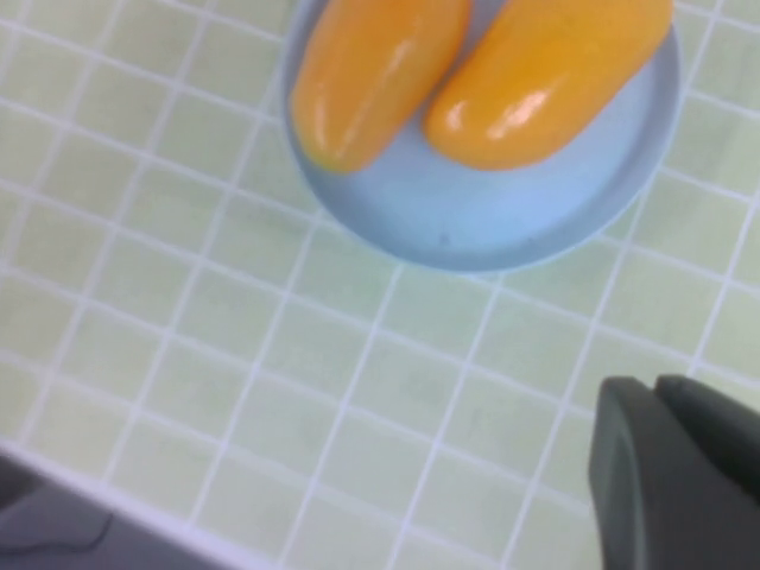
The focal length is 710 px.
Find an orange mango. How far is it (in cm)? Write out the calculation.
Location: (378, 54)
Opposite edges: (310, 40), (426, 98)
Span in pixels = sqrt((426 - 310)^2 + (98 - 40)^2) = 130 px
Physical span: about 5.9 cm
Distance from the camera = focal length * physical span / span in pixels = 710 * 5.9 / 130 = 32.2 cm
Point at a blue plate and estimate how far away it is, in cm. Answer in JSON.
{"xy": [434, 213], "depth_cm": 35.5}
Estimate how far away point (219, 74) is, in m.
0.365
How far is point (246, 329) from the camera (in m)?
0.354
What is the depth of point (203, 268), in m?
0.357
